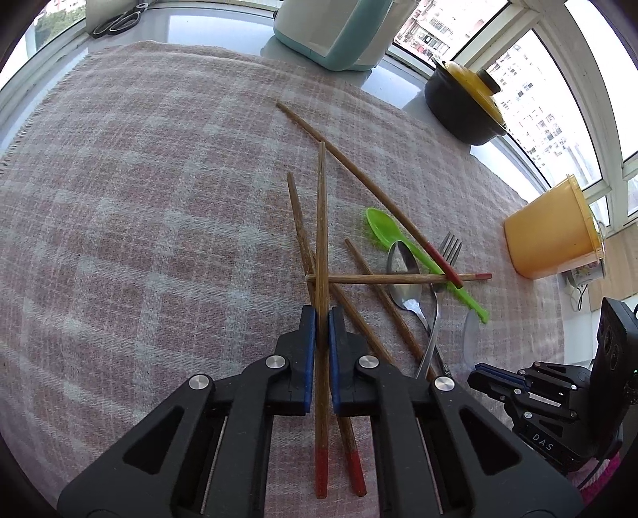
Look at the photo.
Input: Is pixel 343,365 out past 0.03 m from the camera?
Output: Yes.
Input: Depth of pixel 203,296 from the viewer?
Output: ~0.120 m.
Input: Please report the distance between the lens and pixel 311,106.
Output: ~0.204 m.
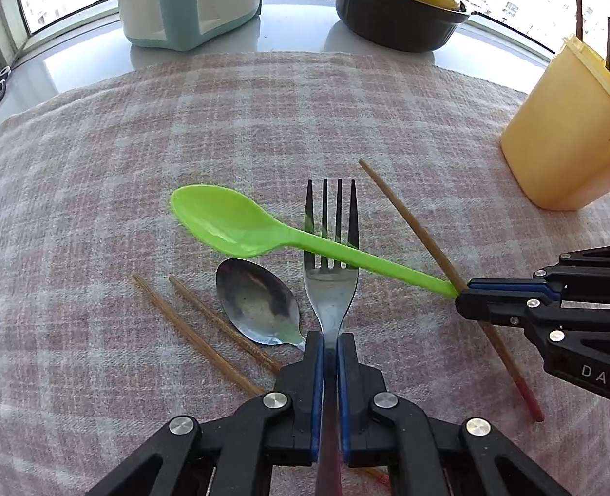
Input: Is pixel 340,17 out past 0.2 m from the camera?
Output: Yes.
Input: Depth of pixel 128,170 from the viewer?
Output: ~0.181 m.
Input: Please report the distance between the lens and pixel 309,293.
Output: ~0.134 m.
